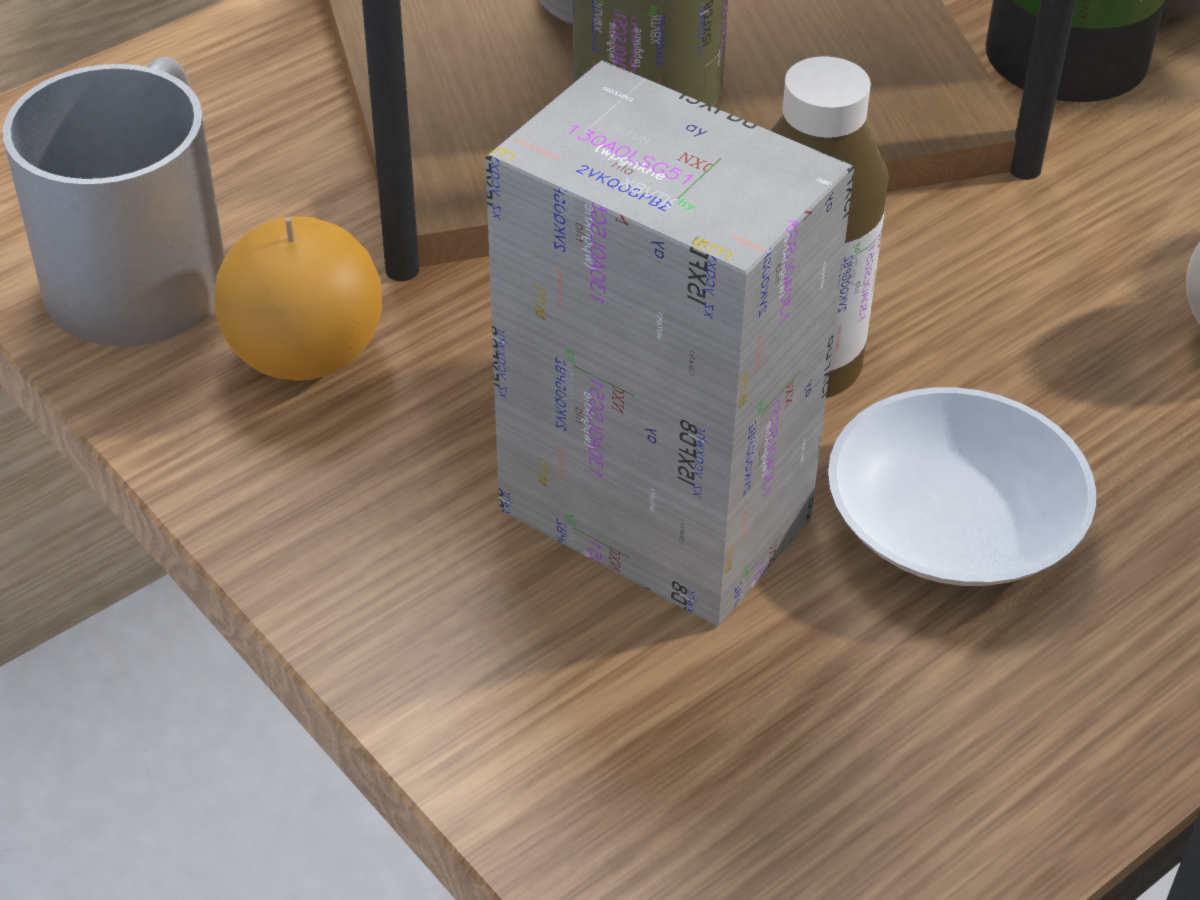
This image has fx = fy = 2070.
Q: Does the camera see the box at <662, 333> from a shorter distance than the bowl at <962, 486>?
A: Yes.
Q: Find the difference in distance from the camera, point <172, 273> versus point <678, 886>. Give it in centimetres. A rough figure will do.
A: ~15 centimetres.
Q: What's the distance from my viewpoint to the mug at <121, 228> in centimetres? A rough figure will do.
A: ~78 centimetres.
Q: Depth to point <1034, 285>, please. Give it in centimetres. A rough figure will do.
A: ~86 centimetres.
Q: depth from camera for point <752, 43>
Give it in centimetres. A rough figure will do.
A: ~94 centimetres.
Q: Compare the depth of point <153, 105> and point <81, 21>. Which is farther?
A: Point <81, 21>.
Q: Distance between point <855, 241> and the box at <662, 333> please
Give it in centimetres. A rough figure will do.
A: ~13 centimetres.
